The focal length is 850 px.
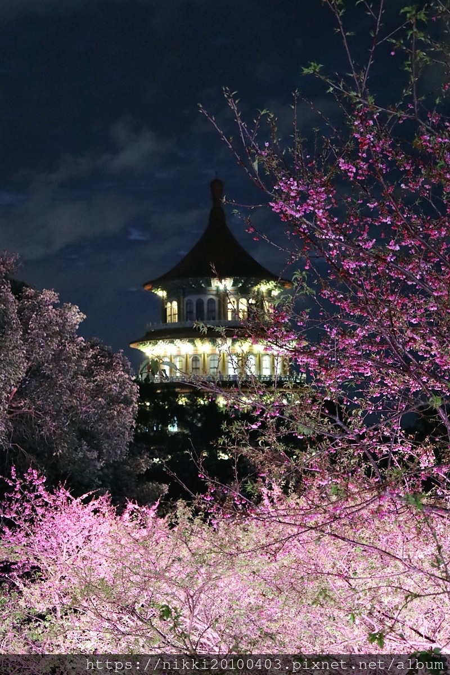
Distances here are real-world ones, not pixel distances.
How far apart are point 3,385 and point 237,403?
11.5 m

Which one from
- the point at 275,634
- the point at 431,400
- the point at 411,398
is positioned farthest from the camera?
the point at 275,634

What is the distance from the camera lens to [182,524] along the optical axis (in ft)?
39.2

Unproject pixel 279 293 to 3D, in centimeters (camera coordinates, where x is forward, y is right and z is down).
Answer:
(775, 50, -40)

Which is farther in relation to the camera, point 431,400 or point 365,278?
point 365,278

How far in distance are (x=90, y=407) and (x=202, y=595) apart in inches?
483

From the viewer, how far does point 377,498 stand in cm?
518

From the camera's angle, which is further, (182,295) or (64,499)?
(182,295)

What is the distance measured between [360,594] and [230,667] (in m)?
1.34

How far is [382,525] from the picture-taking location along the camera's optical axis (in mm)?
8656

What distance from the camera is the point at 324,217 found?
6.50 metres

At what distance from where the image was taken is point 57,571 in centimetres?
1142

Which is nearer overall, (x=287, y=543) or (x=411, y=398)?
(x=411, y=398)

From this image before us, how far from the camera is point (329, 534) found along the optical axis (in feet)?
17.5

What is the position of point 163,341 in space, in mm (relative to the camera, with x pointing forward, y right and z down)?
(58469, -4203, 291)

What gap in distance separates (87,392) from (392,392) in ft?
47.0

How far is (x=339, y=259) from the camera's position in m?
6.87

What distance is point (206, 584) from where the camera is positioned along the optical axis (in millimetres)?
8242

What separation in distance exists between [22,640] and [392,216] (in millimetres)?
6921

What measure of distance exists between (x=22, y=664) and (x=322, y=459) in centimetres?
529

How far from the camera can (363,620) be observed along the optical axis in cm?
674

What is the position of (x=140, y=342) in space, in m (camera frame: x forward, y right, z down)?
(59.72, -5.96, 0.34)

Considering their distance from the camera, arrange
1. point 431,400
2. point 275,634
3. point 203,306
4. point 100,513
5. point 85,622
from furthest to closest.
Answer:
point 203,306, point 100,513, point 85,622, point 275,634, point 431,400
